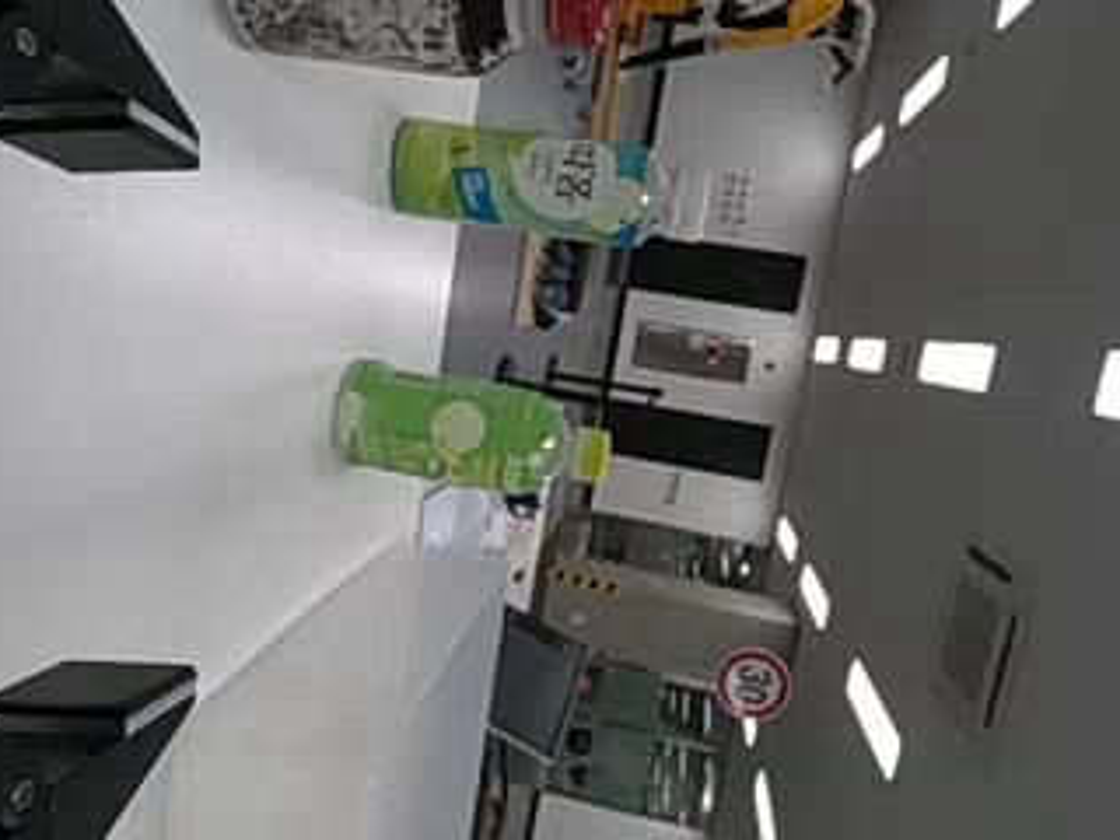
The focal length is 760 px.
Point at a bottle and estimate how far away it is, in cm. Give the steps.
Position in the image: (589, 190)
Edge pixels: (528, 229), (539, 138)
Span in pixels = sqrt((539 - 528)^2 + (229 - 138)^2) = 92 px
True span: about 4.9 cm
Depth = focal length * true span / span in pixels = 760 * 4.9 / 92 = 40.5 cm
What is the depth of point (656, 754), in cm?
1031.7
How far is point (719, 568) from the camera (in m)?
9.804
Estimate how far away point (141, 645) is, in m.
0.284
